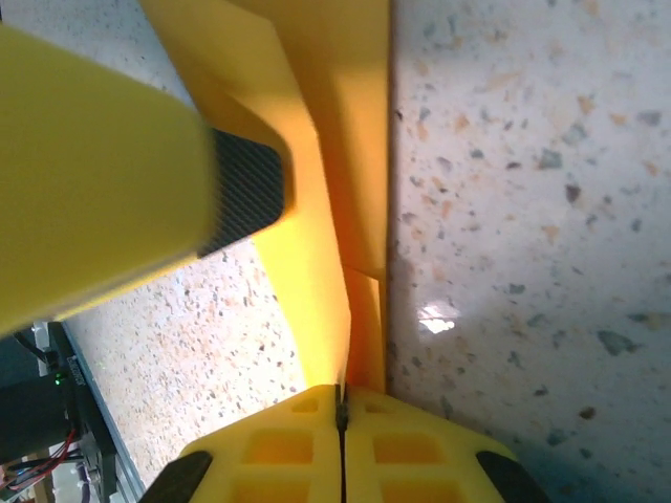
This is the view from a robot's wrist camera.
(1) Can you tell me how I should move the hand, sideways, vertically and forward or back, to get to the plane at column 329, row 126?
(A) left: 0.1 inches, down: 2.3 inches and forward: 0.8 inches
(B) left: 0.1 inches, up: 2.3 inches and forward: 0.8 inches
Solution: (B) left: 0.1 inches, up: 2.3 inches and forward: 0.8 inches
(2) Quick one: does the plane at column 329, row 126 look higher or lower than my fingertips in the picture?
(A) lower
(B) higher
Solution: (B) higher
